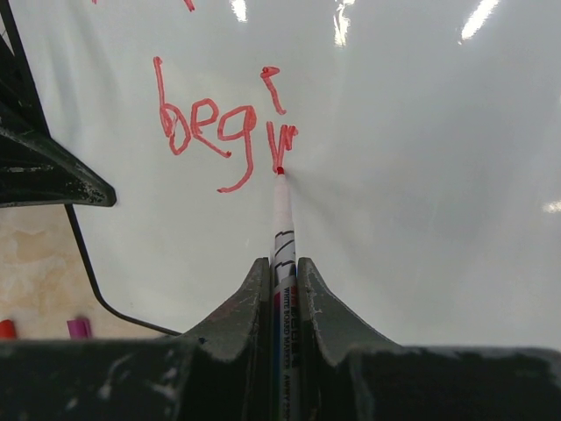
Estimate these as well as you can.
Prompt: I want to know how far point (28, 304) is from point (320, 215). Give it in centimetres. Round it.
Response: Roughly 29 centimeters.

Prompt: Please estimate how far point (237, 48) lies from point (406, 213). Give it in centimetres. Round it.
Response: Estimated: 10 centimeters.

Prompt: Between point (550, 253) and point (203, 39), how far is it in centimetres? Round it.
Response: Roughly 18 centimeters in a straight line.

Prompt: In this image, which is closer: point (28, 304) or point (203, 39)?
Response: The closer one is point (203, 39).

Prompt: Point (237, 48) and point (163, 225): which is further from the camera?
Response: Point (163, 225) is further.

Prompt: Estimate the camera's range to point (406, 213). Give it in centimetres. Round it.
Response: Somewhere near 18 centimeters.

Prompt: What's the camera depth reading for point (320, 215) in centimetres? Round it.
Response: That's 19 centimeters.

